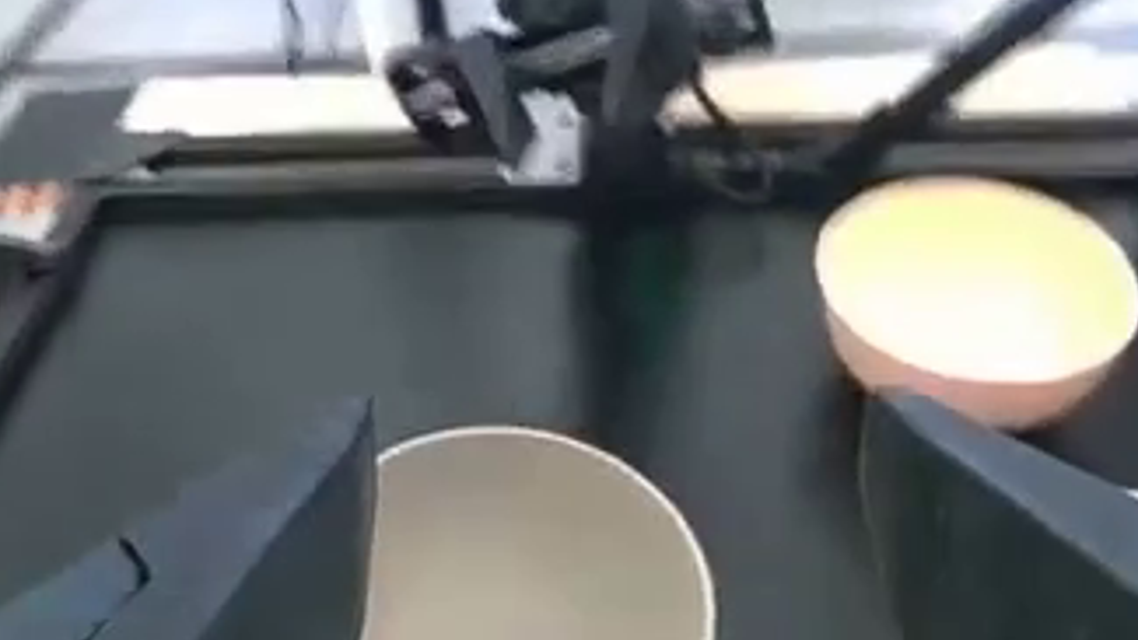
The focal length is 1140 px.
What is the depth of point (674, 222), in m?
0.733
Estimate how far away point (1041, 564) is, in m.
0.076
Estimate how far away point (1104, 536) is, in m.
0.074
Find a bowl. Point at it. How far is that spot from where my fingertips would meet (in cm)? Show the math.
Where the fingertips would meet: at (625, 449), depth: about 11.0 cm
Bowl: at (982, 288), depth: about 60.2 cm
Ahead = object depth - fingertip depth = 60.2 - 11.0 = 49.2 cm
Right of the fingertips: about 23.6 cm
Down from the fingertips: about 0.1 cm
Distance = sqrt(ahead^2 + right^2 + down^2) = sqrt(49.2^2 + 23.6^2 + 0.1^2) = 54.6 cm
